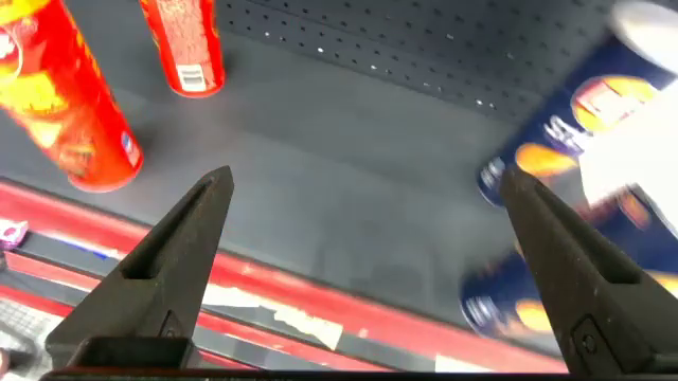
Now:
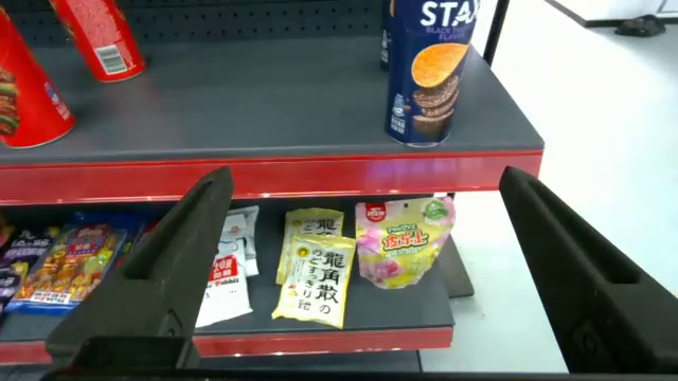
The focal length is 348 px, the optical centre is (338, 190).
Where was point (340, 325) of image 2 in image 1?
[333, 345]
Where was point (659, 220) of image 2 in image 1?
hidden
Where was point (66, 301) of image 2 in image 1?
hidden
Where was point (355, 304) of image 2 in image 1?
hidden
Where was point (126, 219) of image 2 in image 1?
hidden
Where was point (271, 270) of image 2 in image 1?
hidden
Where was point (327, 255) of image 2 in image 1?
hidden
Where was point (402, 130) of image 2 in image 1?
[480, 322]
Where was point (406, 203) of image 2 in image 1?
hidden
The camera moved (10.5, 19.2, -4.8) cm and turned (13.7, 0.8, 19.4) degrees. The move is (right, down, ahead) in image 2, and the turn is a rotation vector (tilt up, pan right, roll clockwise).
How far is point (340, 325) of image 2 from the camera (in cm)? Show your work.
Match in image 1: (333, 345)
Lens distortion: small
With the camera's turn undone = (333, 345) rotated by (-13.7, -0.8, -19.4) degrees = (402, 449)
Disparity in y = 449 - 325 = 124 px
Pixels from centre = 449 - 190 = 259 px
Depth = (focal length · move down - pixels from centre · move ahead) / disparity = (348 · 19.2 - 259 · (-4.8)) / 124 = (6681.6 - (-1243.2)) / 124 = 7924.8 / 124 = 63.9 cm
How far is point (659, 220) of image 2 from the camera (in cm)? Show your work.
Match in image 1: hidden, so can't triangulate
Depth by eye ≈ 159.5 cm
